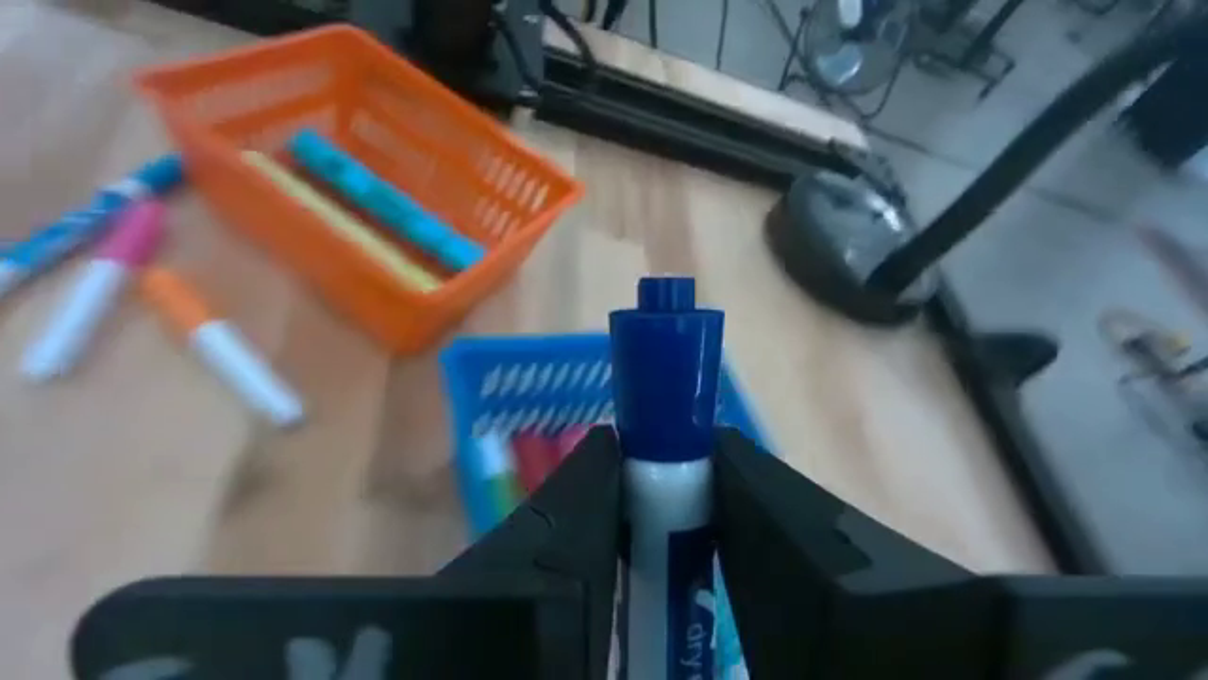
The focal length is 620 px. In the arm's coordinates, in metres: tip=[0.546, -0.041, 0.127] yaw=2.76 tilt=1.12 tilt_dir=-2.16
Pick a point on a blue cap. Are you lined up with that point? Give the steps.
Blue cap: pixel (665, 369)
Going straight down, the gripper lands at: (667, 448)
Gap right in the image ~ -0.012 m
Gap up in the image ~ -0.002 m
Image right, in the arm's axes = (cos(yaw), sin(yaw)) = (cos(2.76), sin(2.76)) = (-0.928, 0.372)
Image up, in the arm's axes = (-sin(yaw), cos(yaw)) = (-0.372, -0.928)
Move = gap right * image right + gap up * image up = -0.012 * (-0.928, 0.372) + (-0.002) * (-0.372, -0.928) = (0.012, -0.003) m
New position = tip + move = (0.546, -0.041) + (0.012, -0.003) = (0.558, -0.044) m
Length of the move = sqrt(0.012**2 + (-0.003)**2) = 0.012 m
Lined up (within 0.02 m)? 0.012 < 0.02, so yes
